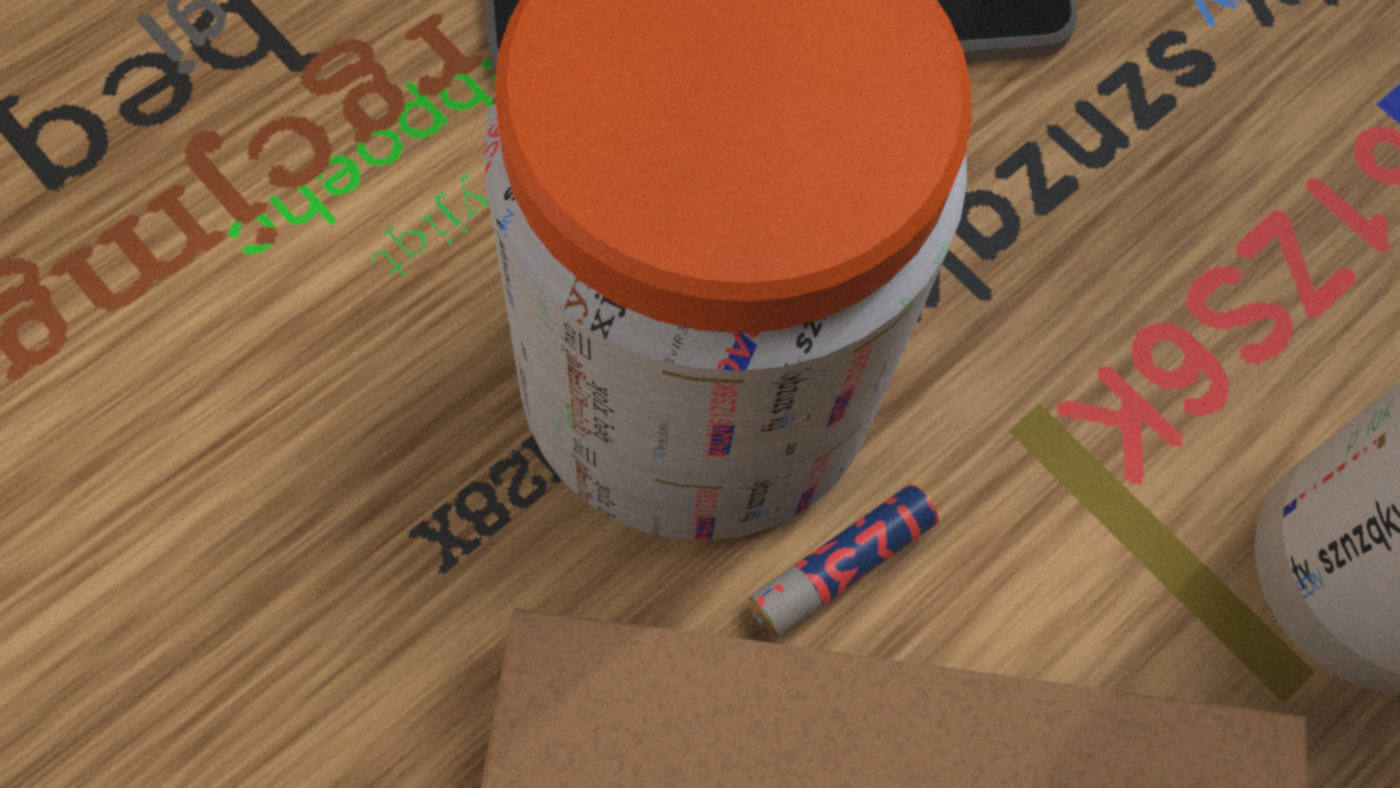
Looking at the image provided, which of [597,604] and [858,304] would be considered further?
[597,604]

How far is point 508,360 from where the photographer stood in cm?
33.1

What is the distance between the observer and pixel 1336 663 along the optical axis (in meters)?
0.308

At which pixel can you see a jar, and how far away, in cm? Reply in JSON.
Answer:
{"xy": [719, 239], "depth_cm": 21.3}

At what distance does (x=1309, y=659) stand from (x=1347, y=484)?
2.03 inches

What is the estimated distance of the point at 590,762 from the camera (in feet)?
0.880

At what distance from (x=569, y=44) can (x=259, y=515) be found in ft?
0.464

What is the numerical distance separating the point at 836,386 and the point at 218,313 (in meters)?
0.158

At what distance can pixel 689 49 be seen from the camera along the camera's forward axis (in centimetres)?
22.5

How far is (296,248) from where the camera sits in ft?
1.112

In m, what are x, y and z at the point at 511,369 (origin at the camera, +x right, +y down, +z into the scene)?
(-0.042, -0.005, 0.330)

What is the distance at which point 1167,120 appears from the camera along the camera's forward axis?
0.364m

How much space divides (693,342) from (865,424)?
7.5 cm

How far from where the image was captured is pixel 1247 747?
275 mm

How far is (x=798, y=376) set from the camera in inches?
9.19

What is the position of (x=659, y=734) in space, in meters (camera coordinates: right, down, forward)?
(-0.007, 0.063, 0.271)

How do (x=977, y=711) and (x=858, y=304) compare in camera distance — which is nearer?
(x=858, y=304)
